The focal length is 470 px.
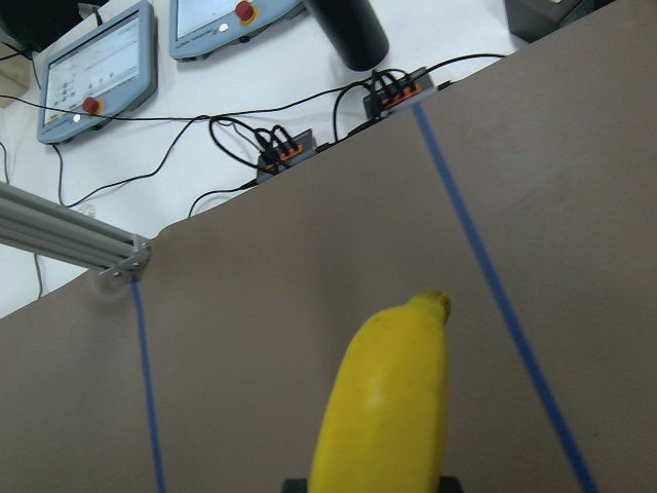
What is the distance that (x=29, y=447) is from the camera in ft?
1.956

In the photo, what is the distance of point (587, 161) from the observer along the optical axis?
40.6cm

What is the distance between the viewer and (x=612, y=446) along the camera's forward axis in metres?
0.342

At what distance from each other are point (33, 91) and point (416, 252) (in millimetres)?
1018

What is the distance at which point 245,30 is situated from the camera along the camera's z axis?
0.763 m

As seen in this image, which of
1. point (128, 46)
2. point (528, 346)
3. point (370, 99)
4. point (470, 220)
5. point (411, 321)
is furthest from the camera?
point (128, 46)

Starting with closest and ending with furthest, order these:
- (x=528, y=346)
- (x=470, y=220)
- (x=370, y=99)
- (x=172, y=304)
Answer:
(x=528, y=346) → (x=470, y=220) → (x=172, y=304) → (x=370, y=99)

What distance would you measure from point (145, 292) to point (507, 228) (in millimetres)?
424

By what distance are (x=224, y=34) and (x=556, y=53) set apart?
0.540m

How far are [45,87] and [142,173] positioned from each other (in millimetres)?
369

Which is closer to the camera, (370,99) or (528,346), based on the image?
(528,346)

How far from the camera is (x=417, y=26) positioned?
0.649m

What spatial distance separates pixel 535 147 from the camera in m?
0.429

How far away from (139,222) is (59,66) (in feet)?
1.496

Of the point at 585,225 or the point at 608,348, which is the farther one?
the point at 585,225

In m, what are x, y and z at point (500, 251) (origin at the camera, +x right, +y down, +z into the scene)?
(0.151, 0.006, 0.416)

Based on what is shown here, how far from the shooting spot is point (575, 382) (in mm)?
364

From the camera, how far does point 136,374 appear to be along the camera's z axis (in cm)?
55.4

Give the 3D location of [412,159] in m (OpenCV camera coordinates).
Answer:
(0.084, -0.086, 0.479)

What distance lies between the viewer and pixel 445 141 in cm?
46.9

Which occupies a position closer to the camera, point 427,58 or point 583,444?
point 583,444

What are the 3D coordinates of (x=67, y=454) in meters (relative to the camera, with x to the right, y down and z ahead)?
(-0.314, 0.251, 0.565)

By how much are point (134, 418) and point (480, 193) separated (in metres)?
0.447
